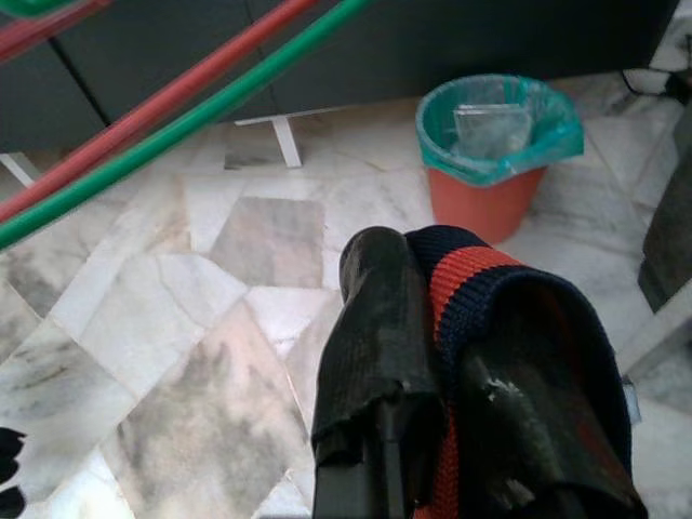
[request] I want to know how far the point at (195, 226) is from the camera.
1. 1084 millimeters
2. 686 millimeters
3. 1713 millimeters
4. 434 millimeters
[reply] 1. 1084 millimeters
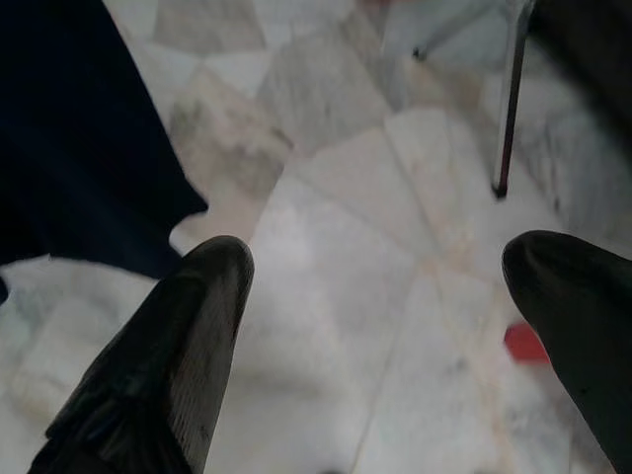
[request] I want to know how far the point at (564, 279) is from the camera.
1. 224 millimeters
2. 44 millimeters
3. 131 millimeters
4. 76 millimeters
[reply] 4. 76 millimeters
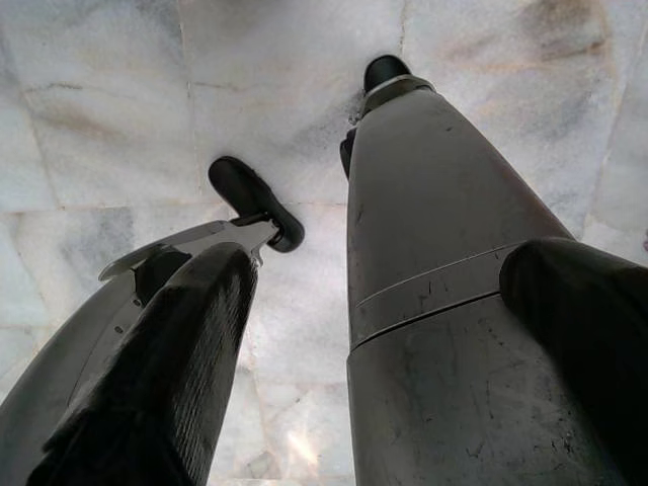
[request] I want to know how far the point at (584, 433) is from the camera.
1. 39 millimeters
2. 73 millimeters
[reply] 2. 73 millimeters
